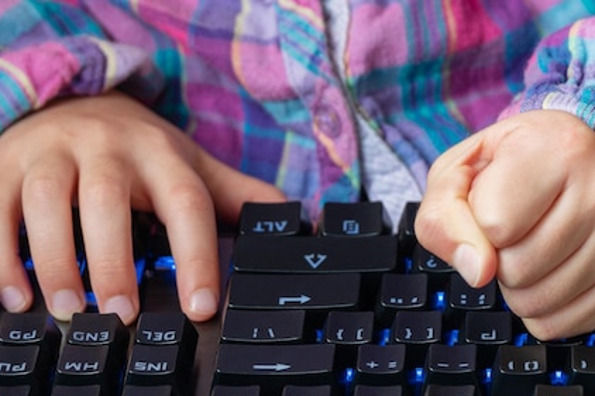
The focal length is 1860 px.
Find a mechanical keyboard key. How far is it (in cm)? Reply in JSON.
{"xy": [315, 254], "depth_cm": 56.8}
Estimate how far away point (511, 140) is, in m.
0.522
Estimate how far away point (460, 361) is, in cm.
52.9
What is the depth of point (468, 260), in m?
0.500
